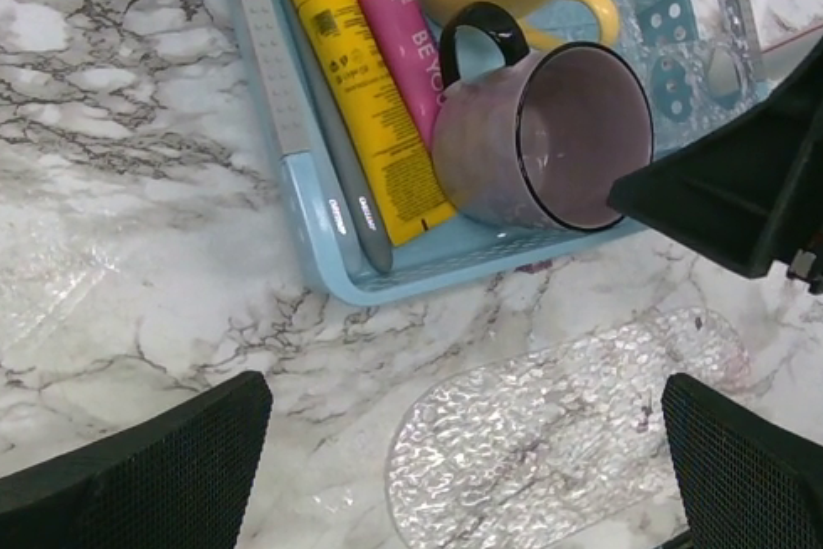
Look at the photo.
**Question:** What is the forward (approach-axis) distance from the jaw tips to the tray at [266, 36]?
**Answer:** 15.8 cm

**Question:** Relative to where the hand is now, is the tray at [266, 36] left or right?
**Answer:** left

